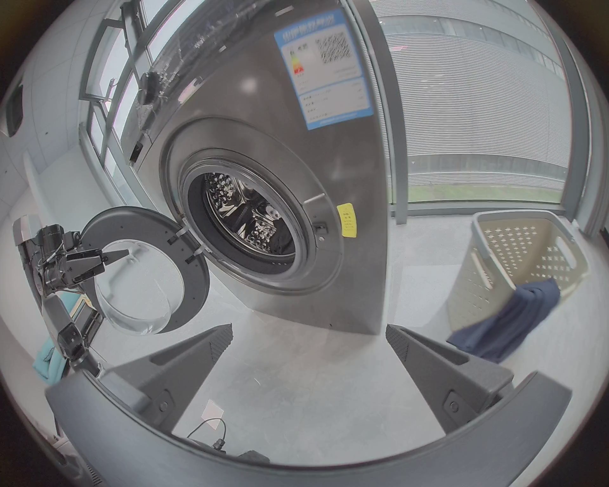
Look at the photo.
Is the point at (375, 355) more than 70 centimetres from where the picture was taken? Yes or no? No.
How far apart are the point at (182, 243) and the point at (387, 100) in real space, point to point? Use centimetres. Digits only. 91.5
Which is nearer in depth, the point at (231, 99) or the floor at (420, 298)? point at (231, 99)
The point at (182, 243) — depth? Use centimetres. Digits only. 39.3
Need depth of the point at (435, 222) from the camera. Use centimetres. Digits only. 79.1
